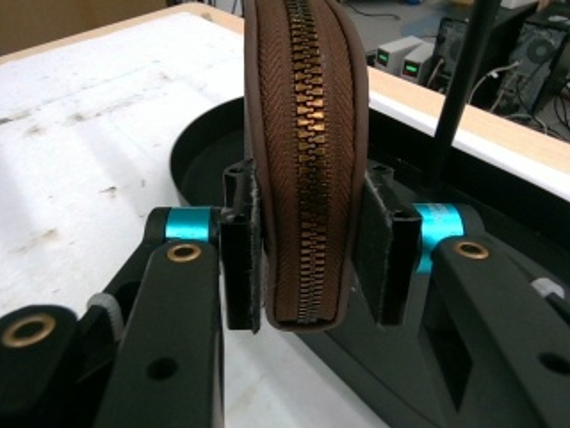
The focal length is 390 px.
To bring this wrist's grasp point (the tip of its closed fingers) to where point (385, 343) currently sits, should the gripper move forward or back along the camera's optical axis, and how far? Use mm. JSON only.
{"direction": "forward", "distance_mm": 78}

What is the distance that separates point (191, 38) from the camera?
47.7cm

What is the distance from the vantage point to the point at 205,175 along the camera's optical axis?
28.3 cm

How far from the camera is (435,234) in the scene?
87 millimetres

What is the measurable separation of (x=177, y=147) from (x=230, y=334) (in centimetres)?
13.5

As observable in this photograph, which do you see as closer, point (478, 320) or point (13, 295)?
point (478, 320)

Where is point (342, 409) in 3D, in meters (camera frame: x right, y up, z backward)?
(0.025, -0.085, -0.170)

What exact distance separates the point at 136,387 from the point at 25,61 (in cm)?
52.2

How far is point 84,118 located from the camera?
34.7 centimetres

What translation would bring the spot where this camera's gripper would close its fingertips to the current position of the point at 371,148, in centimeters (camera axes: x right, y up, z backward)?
(6.0, 5.6, -18.5)

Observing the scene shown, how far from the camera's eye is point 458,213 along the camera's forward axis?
9.1 cm

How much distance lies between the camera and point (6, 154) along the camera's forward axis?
1.015 feet

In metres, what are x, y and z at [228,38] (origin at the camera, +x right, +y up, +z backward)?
(-0.069, 0.216, -0.474)

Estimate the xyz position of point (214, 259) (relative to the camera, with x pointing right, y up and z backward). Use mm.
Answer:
(-13, -9, -73)

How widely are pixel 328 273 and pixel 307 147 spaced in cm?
3.5

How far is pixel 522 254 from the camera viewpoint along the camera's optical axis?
0.23 m

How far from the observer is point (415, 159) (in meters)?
0.28

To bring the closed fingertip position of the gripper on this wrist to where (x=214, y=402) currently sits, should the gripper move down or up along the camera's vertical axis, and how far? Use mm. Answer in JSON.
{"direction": "down", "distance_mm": 17}

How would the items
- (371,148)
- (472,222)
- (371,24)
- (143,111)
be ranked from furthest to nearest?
(371,24) > (143,111) > (371,148) > (472,222)

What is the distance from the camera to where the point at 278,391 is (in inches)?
6.91

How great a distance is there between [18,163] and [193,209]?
0.28m

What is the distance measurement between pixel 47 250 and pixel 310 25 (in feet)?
0.73

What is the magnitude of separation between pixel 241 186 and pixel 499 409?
0.07 metres

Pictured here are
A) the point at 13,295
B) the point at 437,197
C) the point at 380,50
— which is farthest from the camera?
the point at 380,50

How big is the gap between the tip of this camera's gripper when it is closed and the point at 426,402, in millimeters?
110

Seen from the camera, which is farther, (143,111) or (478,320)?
(143,111)

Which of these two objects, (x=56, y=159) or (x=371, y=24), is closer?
(x=56, y=159)
